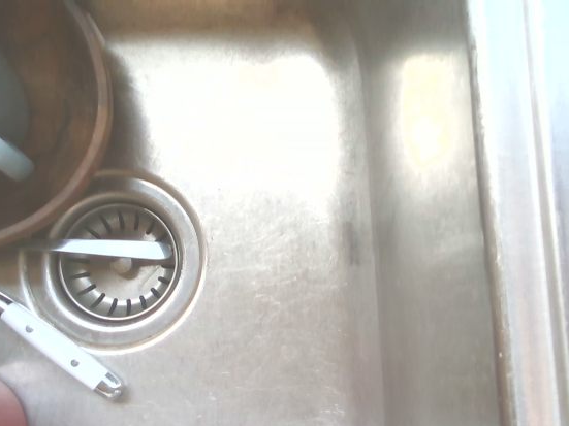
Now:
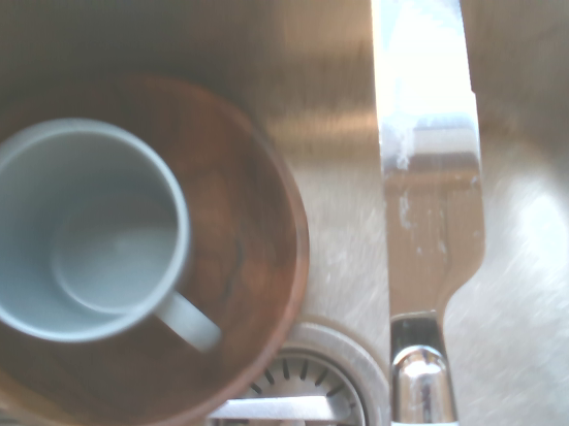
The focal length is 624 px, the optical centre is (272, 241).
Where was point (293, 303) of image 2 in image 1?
[97, 147]
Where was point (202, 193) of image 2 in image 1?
[38, 59]
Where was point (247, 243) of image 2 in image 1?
[75, 104]
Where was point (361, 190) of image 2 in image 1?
[176, 62]
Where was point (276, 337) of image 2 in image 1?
[79, 172]
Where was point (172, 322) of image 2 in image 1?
out of view
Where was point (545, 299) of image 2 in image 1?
[320, 158]
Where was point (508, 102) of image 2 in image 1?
out of view
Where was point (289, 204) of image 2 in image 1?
[98, 65]
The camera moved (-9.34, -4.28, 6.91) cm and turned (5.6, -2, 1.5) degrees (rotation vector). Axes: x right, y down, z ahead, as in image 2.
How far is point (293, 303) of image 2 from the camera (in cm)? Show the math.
In image 1: (97, 147)
Lens distortion: small
Corrected for the turn = (97, 147) rotated by (-5.6, 2, -1.5) degrees = (120, 213)
Shift in x = 120 - 293 = -173 px
Pixels from centre = 120 - 272 = -152 px
Depth = (focal length · move right - pixels from centre · move ahead) / shift = (624 · (-9.34) - (-152) · 6.91) / (-173) = (-5828.16 - (-1050.32)) / (-173) = -4777.84 / (-173) = 27.6 cm
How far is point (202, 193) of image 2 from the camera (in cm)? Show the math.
In image 1: (38, 59)
Lens distortion: small
Corrected for the turn = (38, 59) rotated by (-5.6, 2, -1.5) degrees = (64, 131)
Shift in x = 64 - 202 = -138 px
Pixels from centre = 64 - 272 = -208 px
Depth = (focal length · move right - pixels from centre · move ahead) / shift = (624 · (-9.34) - (-208) · 6.91) / (-138) = (-5828.16 - (-1437.28)) / (-138) = -4390.88 / (-138) = 31.8 cm
